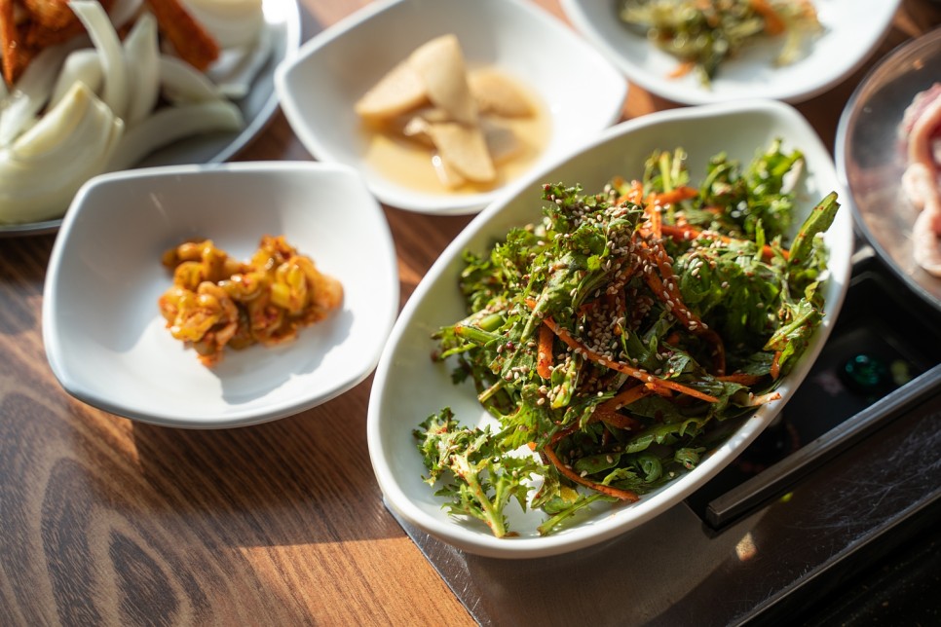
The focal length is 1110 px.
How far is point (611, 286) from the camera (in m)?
0.320
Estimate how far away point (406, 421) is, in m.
0.336
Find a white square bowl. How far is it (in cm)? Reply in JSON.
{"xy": [236, 220], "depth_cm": 40.7}
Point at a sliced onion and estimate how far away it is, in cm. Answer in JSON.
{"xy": [174, 129], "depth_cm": 43.0}
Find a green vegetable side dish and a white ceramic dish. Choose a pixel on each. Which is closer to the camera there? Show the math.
Green vegetable side dish: at (624, 336), depth ~ 31.6 cm
White ceramic dish: at (523, 205), depth ~ 36.6 cm
Depths: 31.6 < 36.6
Closer to the camera: green vegetable side dish
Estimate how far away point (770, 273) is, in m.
0.341
